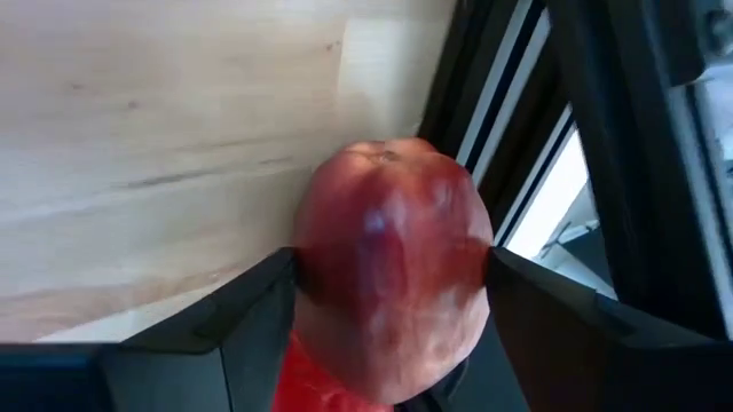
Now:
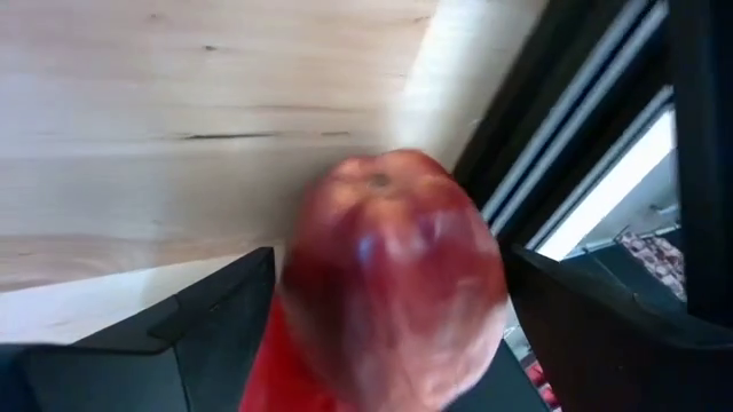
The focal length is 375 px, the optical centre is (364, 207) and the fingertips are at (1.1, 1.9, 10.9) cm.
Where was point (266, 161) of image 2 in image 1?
[220, 195]
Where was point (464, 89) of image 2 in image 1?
[394, 102]
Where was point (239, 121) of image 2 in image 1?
[181, 163]
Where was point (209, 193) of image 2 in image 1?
[169, 233]
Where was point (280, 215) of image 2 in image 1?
[253, 239]
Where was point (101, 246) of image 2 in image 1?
[76, 297]
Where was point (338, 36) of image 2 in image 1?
[254, 72]
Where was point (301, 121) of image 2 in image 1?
[242, 154]
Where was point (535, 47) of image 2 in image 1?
[451, 52]
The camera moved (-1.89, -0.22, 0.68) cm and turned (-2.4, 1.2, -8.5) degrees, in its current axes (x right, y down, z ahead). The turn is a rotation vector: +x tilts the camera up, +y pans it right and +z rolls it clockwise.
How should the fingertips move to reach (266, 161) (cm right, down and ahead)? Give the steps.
In image 1: (220, 195)
Lens distortion: small
Without the rotation = (220, 195) rotated by (2.4, -1.2, 8.5) degrees = (215, 157)
Parallax in x = 215 - 266 = -51 px
Pixels from centre = 215 - 364 = -149 px
Depth = (focal length * move right - pixels from centre * move ahead) / parallax = (375 * (-1.89) - (-149) * 0.68) / (-51) = (-708.75 - (-101.32)) / (-51) = -607.43 / (-51) = 11.9 cm
Right of the camera = (x - centre x) * depth / focal length = (266 - 364) * 11.9 / 375 = -3.1 cm
Down from the camera = (y - centre y) * depth / focal length = (161 - 207) * 11.9 / 375 = -1.5 cm
Offset = (right, down, depth) - fingertips = (-3.1, -1.5, 11.9) - (1.1, 1.9, 10.9) = (-4.2, -3.4, 1.0) cm
If I closed now, would that point be between the fingertips? no
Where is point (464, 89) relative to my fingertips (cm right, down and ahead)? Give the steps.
In image 1: (394, 102)
Lens distortion: small
Without the rotation = (394, 102) rotated by (2.4, -1.2, 8.5) degrees = (403, 90)
Parallax in x = 403 - 464 = -61 px
Pixels from centre = 403 - 364 = 39 px
Depth = (focal length * move right - pixels from centre * move ahead) / parallax = (375 * (-1.89) - 39 * 0.68) / (-61) = (-708.75 - 26.52) / (-61) = -735.27 / (-61) = 12.1 cm
Right of the camera = (x - centre x) * depth / focal length = (464 - 364) * 12.1 / 375 = 3.2 cm
Down from the camera = (y - centre y) * depth / focal length = (89 - 207) * 12.1 / 375 = -3.8 cm
Offset = (right, down, depth) - fingertips = (3.2, -3.8, 12.1) - (1.1, 1.9, 10.9) = (2.1, -5.7, 1.2) cm
If I closed now, would that point be between the fingertips? no
